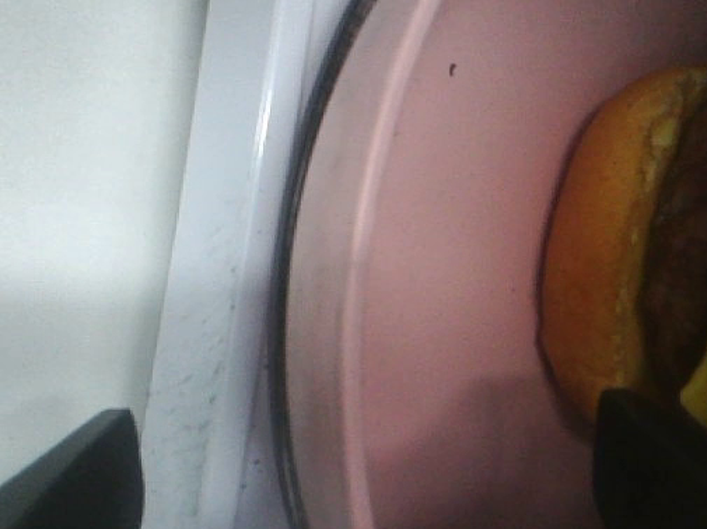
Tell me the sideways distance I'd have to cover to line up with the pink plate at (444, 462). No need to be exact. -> Looks like 2 centimetres to the right.
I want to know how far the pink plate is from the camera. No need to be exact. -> That's 15 centimetres.
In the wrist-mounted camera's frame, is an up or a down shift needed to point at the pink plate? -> Nudge it down.
